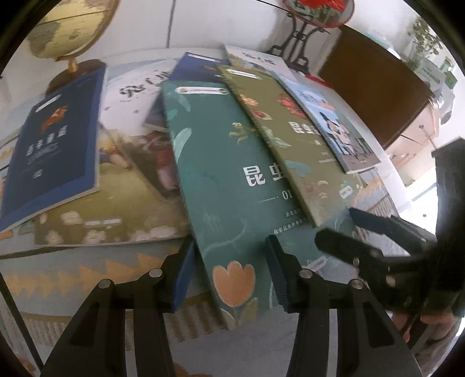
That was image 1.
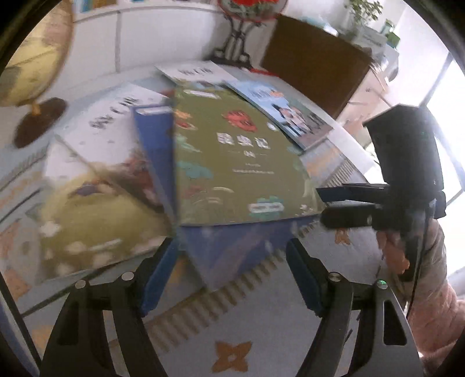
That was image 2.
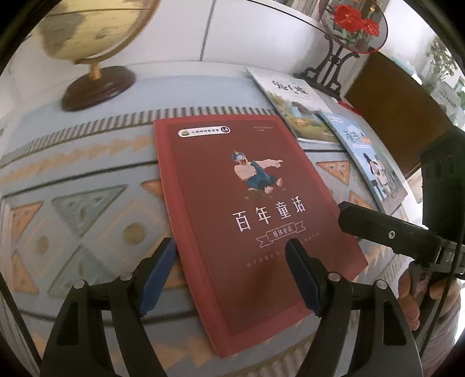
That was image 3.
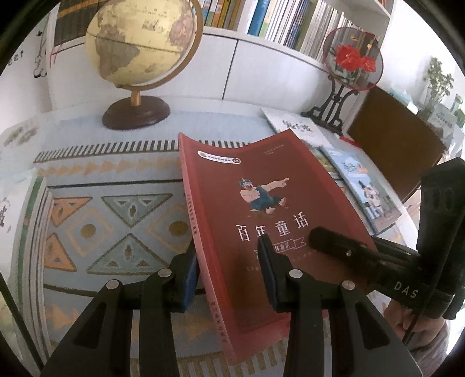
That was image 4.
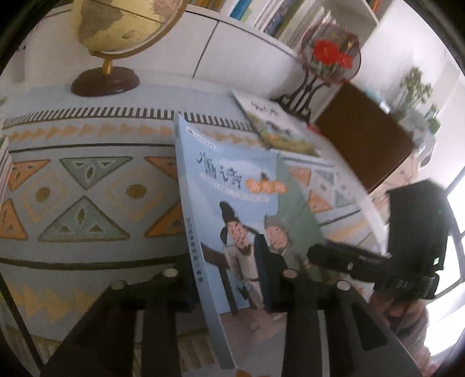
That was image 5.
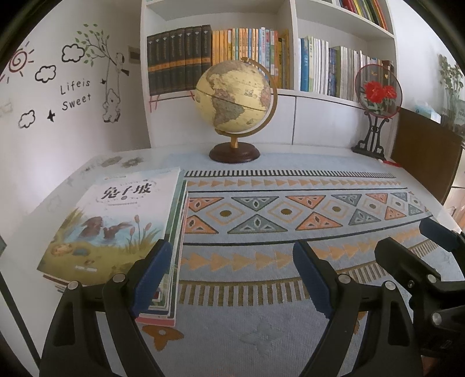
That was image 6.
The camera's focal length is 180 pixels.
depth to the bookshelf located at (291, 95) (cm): 51.2
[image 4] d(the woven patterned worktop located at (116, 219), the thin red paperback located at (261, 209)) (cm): 15.1
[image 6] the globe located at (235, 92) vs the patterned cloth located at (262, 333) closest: patterned cloth
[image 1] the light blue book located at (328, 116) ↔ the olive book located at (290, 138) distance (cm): 17.1
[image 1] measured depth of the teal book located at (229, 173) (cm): 13.6
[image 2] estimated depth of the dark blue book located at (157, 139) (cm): 17.7
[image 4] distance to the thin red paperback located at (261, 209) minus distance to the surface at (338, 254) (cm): 5.8
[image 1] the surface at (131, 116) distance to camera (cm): 15.7
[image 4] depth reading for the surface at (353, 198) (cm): 28.2
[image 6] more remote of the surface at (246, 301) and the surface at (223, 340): surface at (246, 301)
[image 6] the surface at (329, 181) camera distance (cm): 37.2
